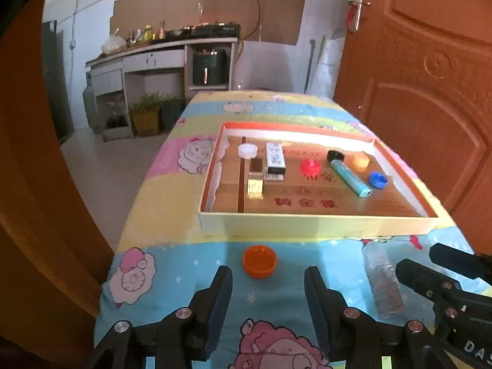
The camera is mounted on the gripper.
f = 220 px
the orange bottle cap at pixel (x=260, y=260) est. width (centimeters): 3.2
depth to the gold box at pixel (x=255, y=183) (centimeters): 25.2
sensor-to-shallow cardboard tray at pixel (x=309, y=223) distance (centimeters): 20.7
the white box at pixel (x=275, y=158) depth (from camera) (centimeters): 30.8
